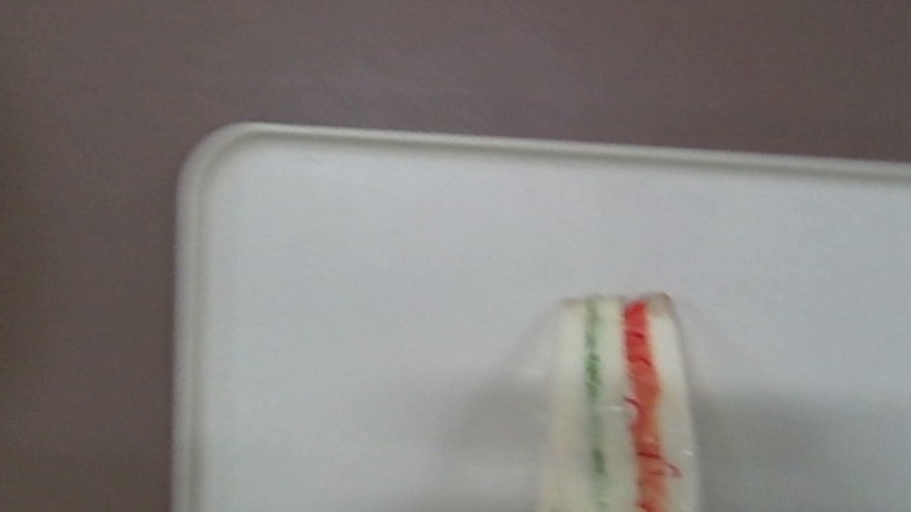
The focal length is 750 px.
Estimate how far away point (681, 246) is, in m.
0.328
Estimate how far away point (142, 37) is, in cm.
33.0
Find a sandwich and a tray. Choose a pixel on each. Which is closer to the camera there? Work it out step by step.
Sandwich: at (614, 480), depth: about 28.1 cm
Tray: at (292, 321), depth: about 33.7 cm
Comparison: 28.1 < 33.7
Closer: sandwich
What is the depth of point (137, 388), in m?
0.344
